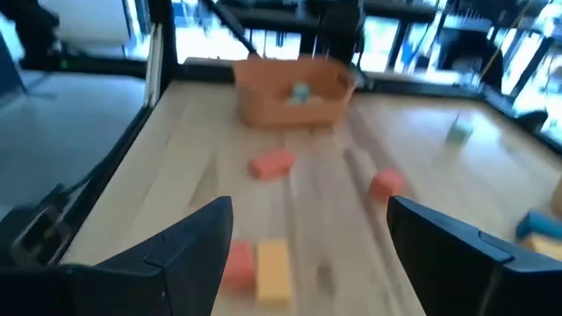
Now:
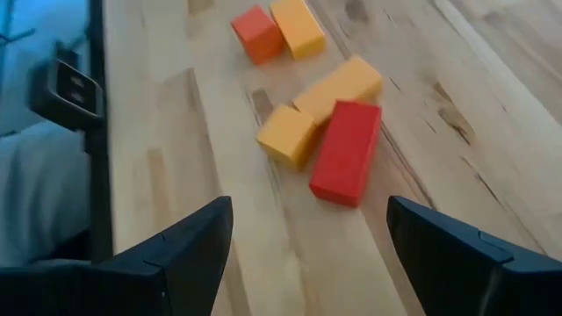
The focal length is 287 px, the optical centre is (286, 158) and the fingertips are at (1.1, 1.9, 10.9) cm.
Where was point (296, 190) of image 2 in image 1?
out of view
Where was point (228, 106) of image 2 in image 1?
out of view
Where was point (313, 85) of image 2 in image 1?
out of view
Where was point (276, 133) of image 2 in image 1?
out of view
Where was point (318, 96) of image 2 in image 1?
out of view
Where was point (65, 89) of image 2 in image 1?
[32, 241]
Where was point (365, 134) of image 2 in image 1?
out of view
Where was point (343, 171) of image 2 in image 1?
out of view
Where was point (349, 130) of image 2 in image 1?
out of view
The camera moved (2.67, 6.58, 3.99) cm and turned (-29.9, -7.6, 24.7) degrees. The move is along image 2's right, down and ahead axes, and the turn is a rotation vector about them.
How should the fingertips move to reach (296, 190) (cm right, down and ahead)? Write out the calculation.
In image 1: out of view, so can't triangulate
Depth by eye ≈ 20.0 cm
Right of the camera = (x - centre x) · depth / focal length = (296 - 286) · 20.0 / 287 = 0.7 cm
Down from the camera = (y - centre y) · depth / focal length = (190 - 158) · 20.0 / 287 = 2.2 cm
Offset = (right, down, depth) - fingertips = (0.7, 2.2, 20.0) - (1.1, 1.9, 10.9) = (-0.4, 0.3, 9.1) cm
Would the fingertips close on that exact spot? no
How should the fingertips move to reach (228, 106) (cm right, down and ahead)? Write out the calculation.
In image 1: out of view, so can't triangulate
Depth by eye ≈ 24.2 cm
Right of the camera = (x - centre x) · depth / focal length = (228 - 286) · 24.2 / 287 = -4.9 cm
Down from the camera = (y - centre y) · depth / focal length = (106 - 158) · 24.2 / 287 = -4.4 cm
Offset = (right, down, depth) - fingertips = (-4.9, -4.4, 24.2) - (1.1, 1.9, 10.9) = (-6.0, -6.3, 13.3) cm
Would the fingertips close on that exact spot? no
